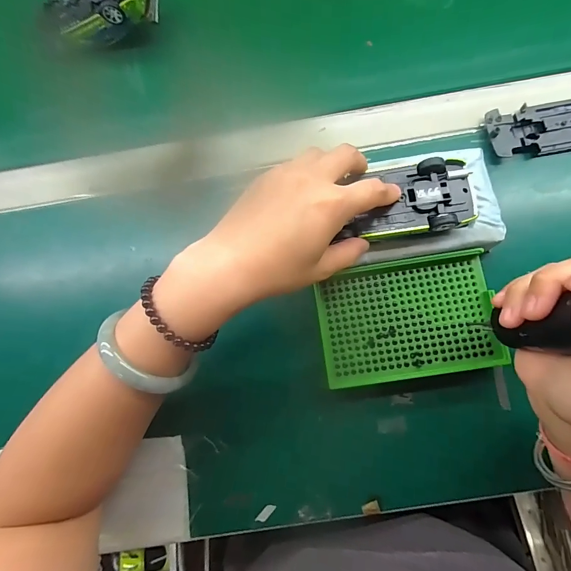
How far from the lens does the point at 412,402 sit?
0.912 ft

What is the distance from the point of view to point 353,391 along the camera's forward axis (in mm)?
281

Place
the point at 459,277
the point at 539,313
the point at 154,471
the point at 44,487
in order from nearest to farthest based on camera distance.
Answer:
the point at 539,313 → the point at 44,487 → the point at 459,277 → the point at 154,471

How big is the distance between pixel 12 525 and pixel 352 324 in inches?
10.08

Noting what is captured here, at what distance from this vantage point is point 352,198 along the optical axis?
20.0 centimetres

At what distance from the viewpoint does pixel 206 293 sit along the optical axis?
19.6 centimetres

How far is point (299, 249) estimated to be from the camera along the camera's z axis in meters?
0.197

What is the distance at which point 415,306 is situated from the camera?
0.274 m

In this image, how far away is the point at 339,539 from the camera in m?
0.288

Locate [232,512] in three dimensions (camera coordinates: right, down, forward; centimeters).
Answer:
(-4.1, 17.9, 28.3)

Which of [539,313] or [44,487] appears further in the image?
[44,487]

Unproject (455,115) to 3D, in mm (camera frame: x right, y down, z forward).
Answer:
(158, -157, 302)

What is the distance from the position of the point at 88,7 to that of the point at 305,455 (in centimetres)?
44.3

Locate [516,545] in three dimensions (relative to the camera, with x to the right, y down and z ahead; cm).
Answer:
(23.4, 26.2, 34.5)

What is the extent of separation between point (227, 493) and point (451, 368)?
20.5 cm

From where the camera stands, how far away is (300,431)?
0.287m

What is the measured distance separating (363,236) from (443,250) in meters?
0.066

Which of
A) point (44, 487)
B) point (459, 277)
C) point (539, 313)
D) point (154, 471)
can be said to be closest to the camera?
point (539, 313)

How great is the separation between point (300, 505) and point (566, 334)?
226 millimetres

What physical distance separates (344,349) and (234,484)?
0.141 metres

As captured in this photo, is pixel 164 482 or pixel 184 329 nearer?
pixel 184 329

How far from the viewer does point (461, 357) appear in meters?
0.266

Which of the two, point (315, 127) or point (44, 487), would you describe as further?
point (315, 127)
